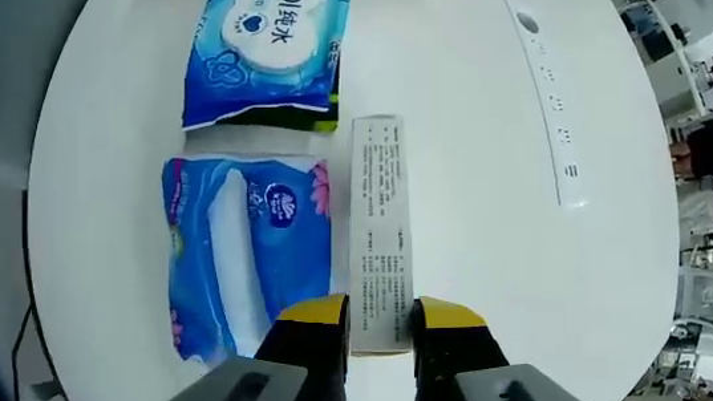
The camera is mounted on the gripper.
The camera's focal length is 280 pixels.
**Question:** Could you work out the distance between the smaller blue packet @ (270,29) and the box @ (381,251) (cm)?
**Answer:** ~16.3cm.

**Question:** Which is farther away in this picture, the smaller blue packet @ (270,29) or the box @ (381,251)?
**Answer:** The smaller blue packet.

**Question:** How wide must the gripper open to fit around the box @ (381,251) (cm)?
**Answer:** ~2.6cm.

